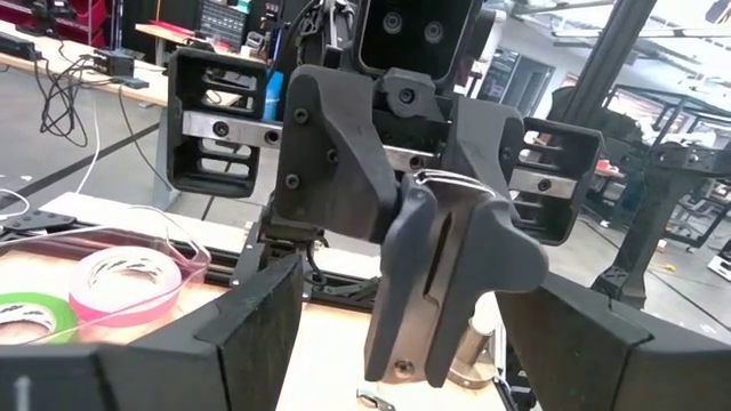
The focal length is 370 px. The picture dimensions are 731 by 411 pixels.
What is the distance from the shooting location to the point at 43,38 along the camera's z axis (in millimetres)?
1840

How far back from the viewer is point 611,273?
67.5cm

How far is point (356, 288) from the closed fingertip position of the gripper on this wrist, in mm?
531

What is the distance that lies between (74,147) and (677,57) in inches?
244.13

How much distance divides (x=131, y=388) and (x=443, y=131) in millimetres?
145

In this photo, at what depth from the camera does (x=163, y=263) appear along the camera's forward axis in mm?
496

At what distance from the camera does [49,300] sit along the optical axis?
423mm

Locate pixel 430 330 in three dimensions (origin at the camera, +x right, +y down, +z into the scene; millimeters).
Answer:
(15, 29, 88)

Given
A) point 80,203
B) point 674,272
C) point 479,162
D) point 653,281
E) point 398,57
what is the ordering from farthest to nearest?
point 674,272
point 653,281
point 80,203
point 398,57
point 479,162

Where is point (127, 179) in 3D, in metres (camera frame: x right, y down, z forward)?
(-1.595, -0.193, 2.423)

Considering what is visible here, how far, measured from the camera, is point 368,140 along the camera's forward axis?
4.27 inches

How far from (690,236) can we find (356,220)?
20.046 ft

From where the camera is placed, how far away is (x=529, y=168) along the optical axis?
0.172m

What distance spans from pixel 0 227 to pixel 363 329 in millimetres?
541

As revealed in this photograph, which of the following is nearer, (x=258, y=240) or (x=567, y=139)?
(x=567, y=139)

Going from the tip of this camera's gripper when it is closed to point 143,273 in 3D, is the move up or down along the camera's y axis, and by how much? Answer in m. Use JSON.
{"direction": "down", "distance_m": 0.067}

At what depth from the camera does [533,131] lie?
170mm

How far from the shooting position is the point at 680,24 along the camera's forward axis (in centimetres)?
426.4

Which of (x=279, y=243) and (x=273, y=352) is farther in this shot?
(x=279, y=243)

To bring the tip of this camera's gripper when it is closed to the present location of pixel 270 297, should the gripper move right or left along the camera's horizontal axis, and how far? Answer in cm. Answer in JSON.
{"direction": "left", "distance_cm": 3.1}

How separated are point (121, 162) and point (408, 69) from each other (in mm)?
3021

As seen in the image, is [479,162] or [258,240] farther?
[258,240]

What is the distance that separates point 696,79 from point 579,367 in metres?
6.005

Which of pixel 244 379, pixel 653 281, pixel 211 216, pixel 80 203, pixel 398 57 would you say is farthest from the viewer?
pixel 653 281

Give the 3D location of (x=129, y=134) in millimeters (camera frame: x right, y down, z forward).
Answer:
(-1948, -610, 2988)

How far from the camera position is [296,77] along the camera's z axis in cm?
12.7

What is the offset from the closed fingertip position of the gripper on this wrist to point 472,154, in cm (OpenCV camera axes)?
(2.3, -3.6, 0.7)
